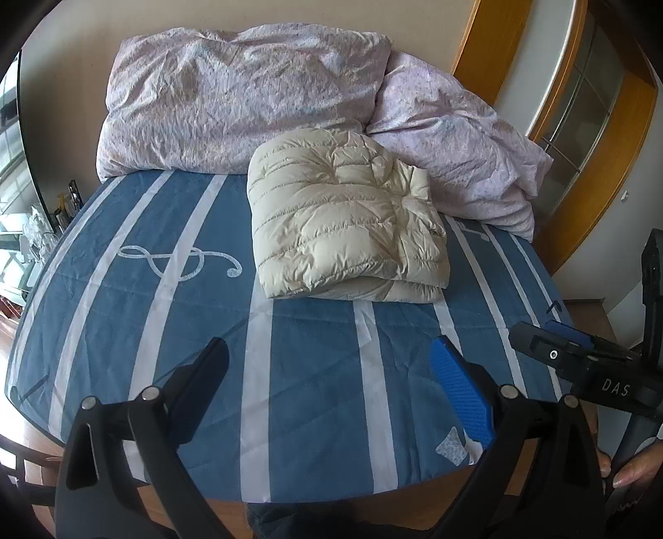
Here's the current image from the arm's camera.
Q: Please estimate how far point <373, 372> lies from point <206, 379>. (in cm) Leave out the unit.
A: 23.1
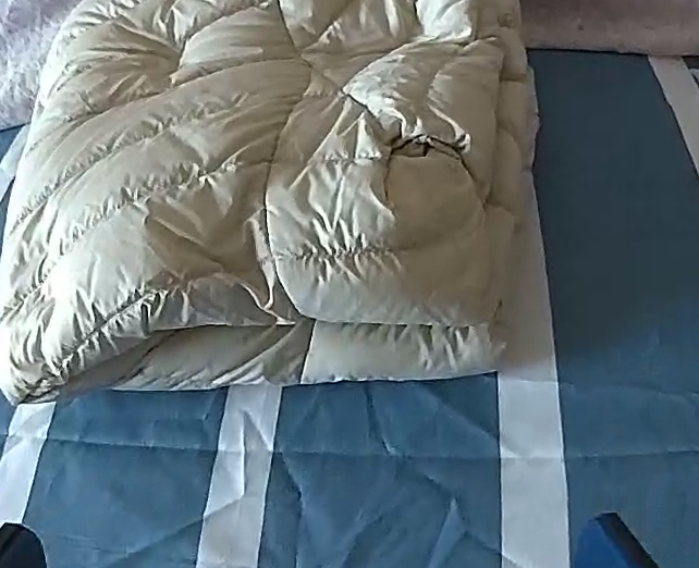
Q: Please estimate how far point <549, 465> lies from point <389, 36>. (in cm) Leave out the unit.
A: 23.9
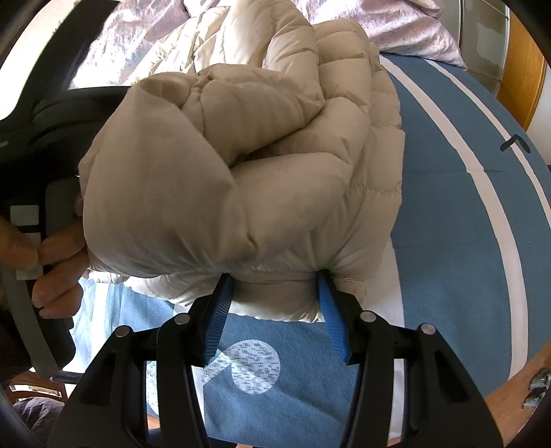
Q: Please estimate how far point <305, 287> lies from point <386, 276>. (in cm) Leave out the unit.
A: 5.8
